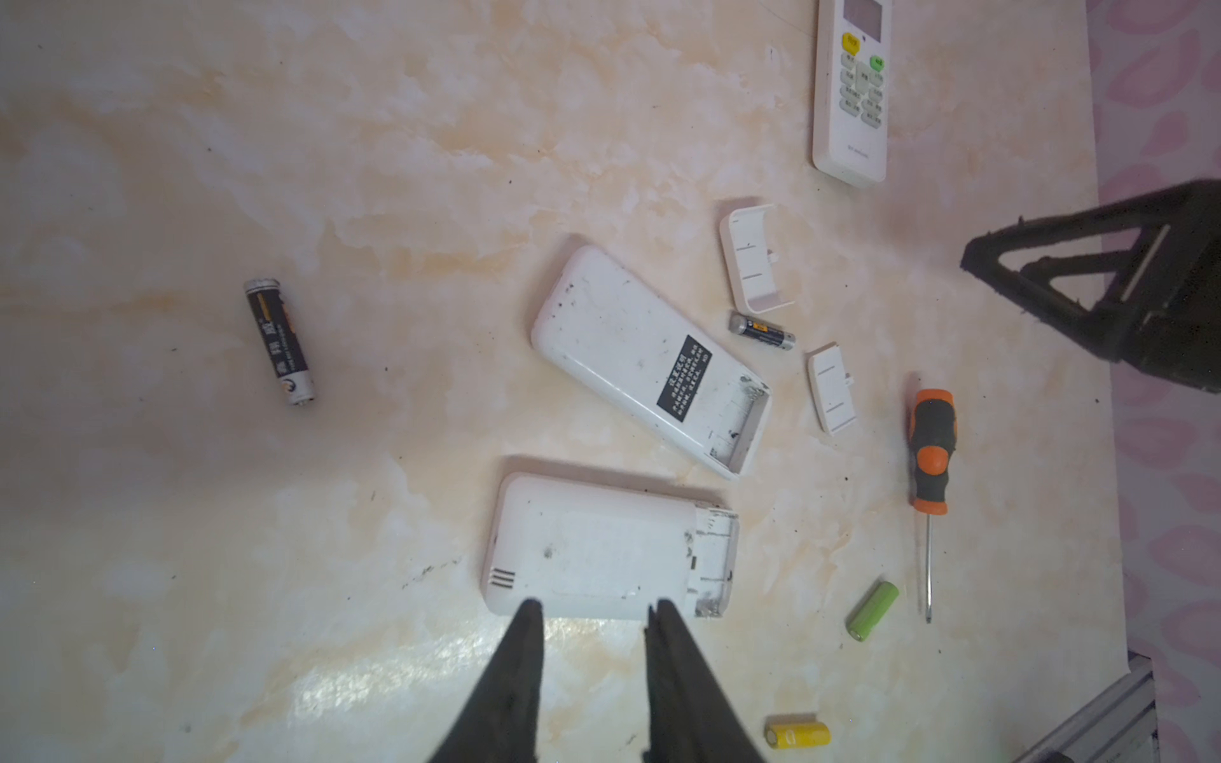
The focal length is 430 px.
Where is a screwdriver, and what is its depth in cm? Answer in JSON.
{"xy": [935, 419], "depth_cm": 28.8}
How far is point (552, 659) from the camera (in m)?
0.19
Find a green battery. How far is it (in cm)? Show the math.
Position in the image: (867, 615)
Endpoints: (852, 636), (892, 583)
Apparent span = √((892 − 852)² + (636 − 583)²) = 66 px
Actual span ≈ 4.4 cm
Depth = focal length × actual span / apparent span = 430 × 4.4 / 66 = 28.7 cm
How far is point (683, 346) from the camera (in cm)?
20.8
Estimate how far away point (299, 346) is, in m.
0.16
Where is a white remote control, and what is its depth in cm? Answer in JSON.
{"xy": [854, 72], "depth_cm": 27.1}
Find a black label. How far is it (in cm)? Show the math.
Position in the image: (689, 369)
Endpoints: (669, 413), (700, 345)
Apparent span = √((700 − 669)² + (413 − 345)²) = 75 px
Actual span ≈ 3.5 cm
Depth = focal length × actual span / apparent span = 430 × 3.5 / 75 = 20.1 cm
